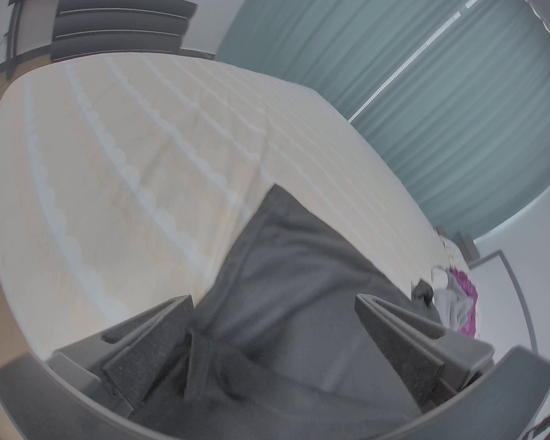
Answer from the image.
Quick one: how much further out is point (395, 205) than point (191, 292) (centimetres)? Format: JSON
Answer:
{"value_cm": 46.5}
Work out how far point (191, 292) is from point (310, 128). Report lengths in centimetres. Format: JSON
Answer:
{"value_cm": 50.3}
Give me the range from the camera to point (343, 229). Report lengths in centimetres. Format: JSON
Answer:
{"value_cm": 29.0}
